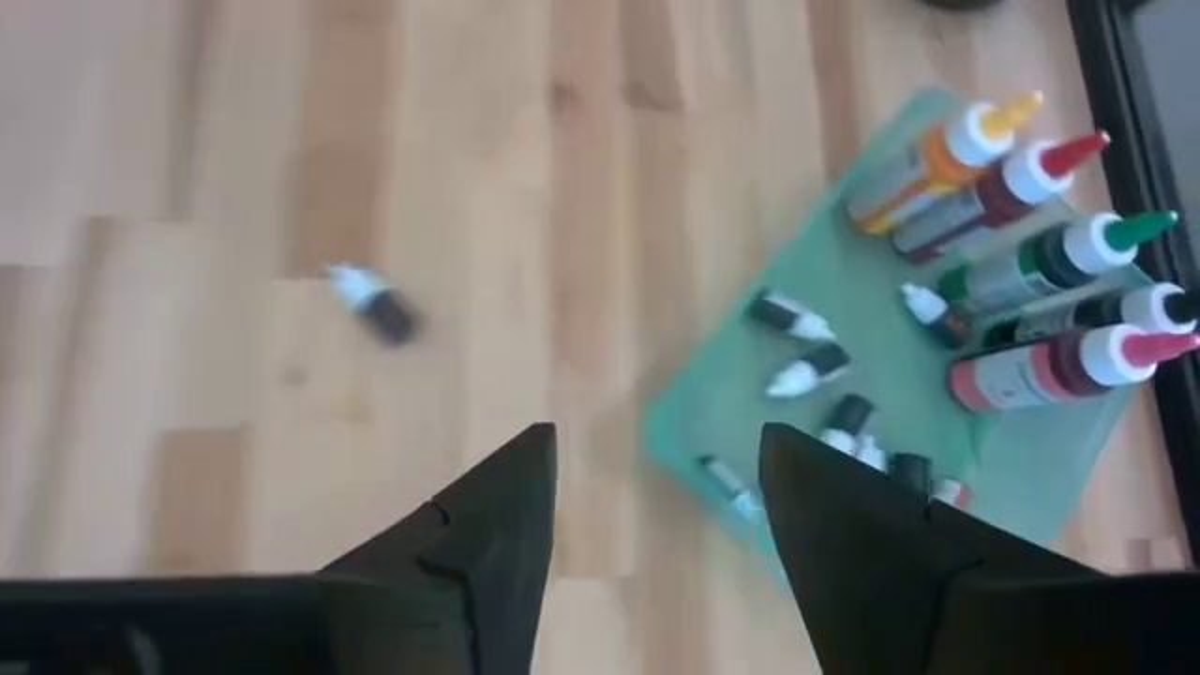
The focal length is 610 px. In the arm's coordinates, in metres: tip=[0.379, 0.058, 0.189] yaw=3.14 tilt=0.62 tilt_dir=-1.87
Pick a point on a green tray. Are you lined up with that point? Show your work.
Green tray: at (1019, 452)
Spot straight below the gripper: (538, 471)
Gap right in the picture ~ 0.288 m
Gap up in the picture ~ 0.011 m
Picture right, in the arm's axes = (cos(yaw), sin(yaw)) = (cos(3.14), sin(3.14)) = (-1.000, 0.002)
Picture up, in the arm's axes = (-sin(yaw), cos(yaw)) = (-0.002, -1.000)
Move = gap right * picture right + gap up * picture up = 0.288 * (-1.000, 0.002) + 0.011 * (-0.002, -1.000) = (-0.288, -0.010) m
Goal = tip + move = (0.379, 0.058) + (-0.288, -0.010) = (0.091, 0.048) m
Distance to move = sqrt((-0.288)**2 + (-0.010)**2) = 0.288 m
Lined up (within 0.02 m)? 0.288 >= 0.02, so no
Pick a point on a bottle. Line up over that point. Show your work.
Bottle: at (940, 165)
Spot straight below the gripper: (538, 471)
Gap right in the picture ~ 0.191 m
Gap up in the picture ~ 0.149 m
Picture right, in the arm's axes = (cos(yaw), sin(yaw)) = (cos(3.14), sin(3.14)) = (-1.000, 0.002)
Picture up, in the arm's axes = (-sin(yaw), cos(yaw)) = (-0.002, -1.000)
Move = gap right * picture right + gap up * picture up = 0.191 * (-1.000, 0.002) + 0.149 * (-0.002, -1.000) = (-0.191, -0.149) m
Goal = tip + move = (0.379, 0.058) + (-0.191, -0.149) = (0.188, -0.091) m
Distance to move = sqrt((-0.191)**2 + (-0.149)**2) = 0.242 m
Already lined up (within 0.02 m)? 0.242 >= 0.02, so no
